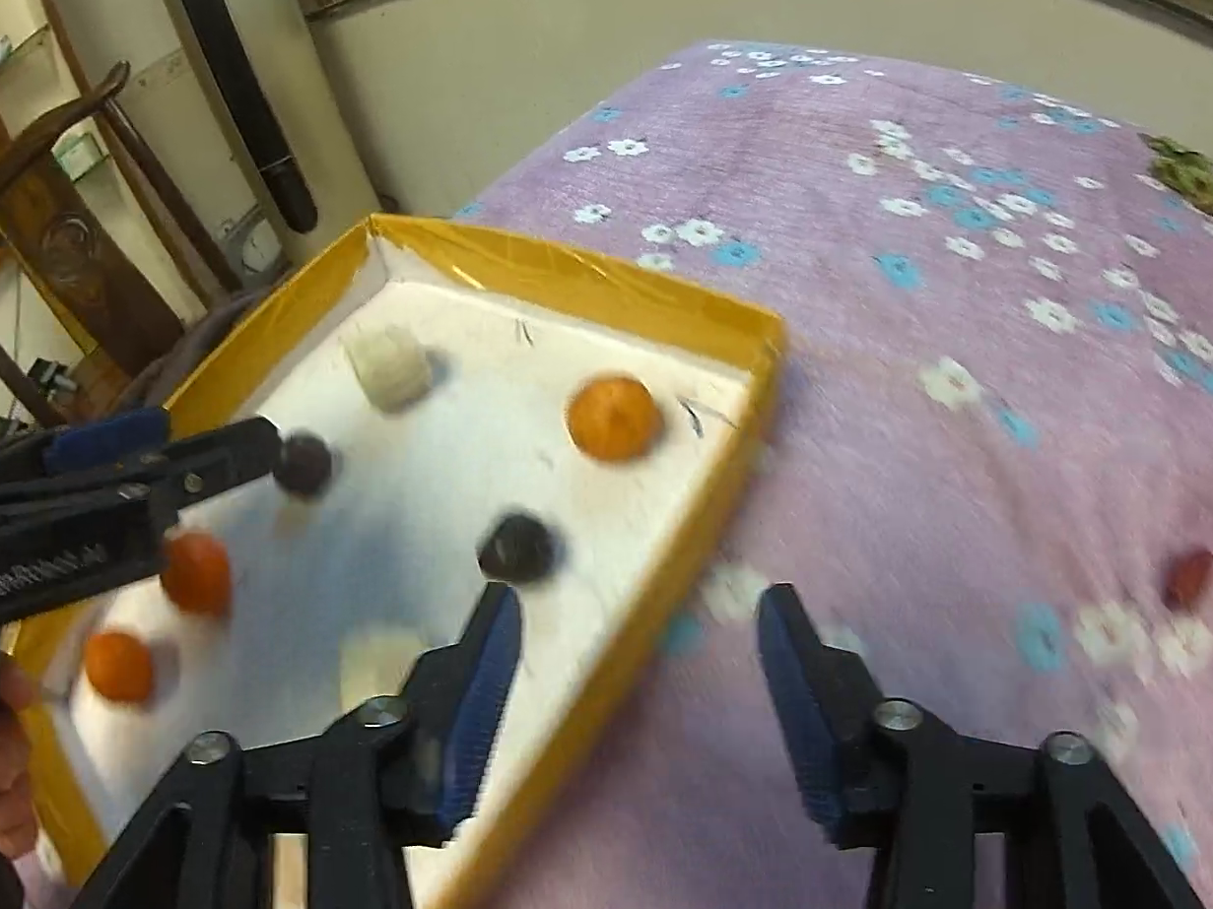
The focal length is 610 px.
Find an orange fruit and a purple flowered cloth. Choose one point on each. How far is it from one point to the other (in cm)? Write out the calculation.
Orange fruit: at (616, 418), depth ≈ 20.8 cm
Purple flowered cloth: at (1033, 395), depth ≈ 21.3 cm
Offset across the image ≈ 17.3 cm
Depth offset = 21.3 − 20.8 = 0.5 cm
Straight-line distance = √(offset across the image² + depth offset²) = √(17.3² + 0.5²) = 17.3 cm
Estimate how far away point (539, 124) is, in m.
1.429
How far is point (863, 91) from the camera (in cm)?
38.8
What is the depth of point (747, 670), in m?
0.172
